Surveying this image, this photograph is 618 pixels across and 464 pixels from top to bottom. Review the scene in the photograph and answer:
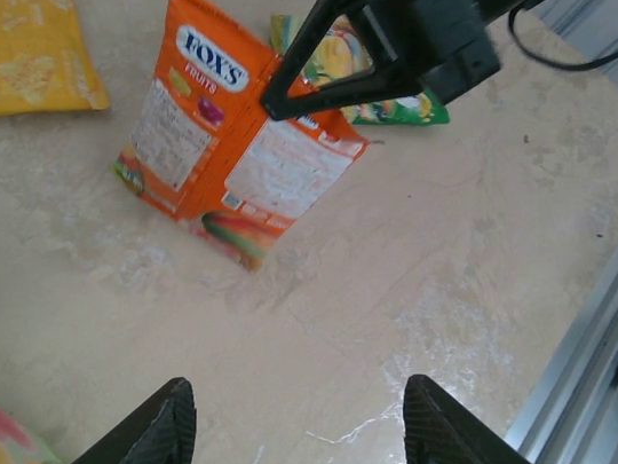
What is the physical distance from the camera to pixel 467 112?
1.624ft

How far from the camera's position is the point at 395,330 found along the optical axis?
1.231ft

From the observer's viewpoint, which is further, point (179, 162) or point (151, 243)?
point (151, 243)

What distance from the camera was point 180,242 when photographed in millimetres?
354

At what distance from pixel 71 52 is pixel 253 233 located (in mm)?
227

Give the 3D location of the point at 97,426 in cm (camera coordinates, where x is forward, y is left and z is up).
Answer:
(29.0, 14.2, -13.1)

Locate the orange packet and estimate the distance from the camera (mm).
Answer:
[235,160], 273 mm

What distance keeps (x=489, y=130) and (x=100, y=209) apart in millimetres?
401

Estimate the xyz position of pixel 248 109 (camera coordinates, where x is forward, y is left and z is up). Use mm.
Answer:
(245, 33, 67)

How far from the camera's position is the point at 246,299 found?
1.152ft

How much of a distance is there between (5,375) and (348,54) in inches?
15.36

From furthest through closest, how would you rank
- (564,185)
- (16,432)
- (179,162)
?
1. (564,185)
2. (179,162)
3. (16,432)

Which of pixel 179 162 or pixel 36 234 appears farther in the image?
pixel 36 234

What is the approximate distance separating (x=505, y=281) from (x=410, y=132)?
0.173m

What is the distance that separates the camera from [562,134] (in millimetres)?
523

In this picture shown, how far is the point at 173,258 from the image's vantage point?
347 millimetres

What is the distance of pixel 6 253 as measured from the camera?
31.5cm

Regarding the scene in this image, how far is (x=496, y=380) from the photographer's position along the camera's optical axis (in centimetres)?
38.3
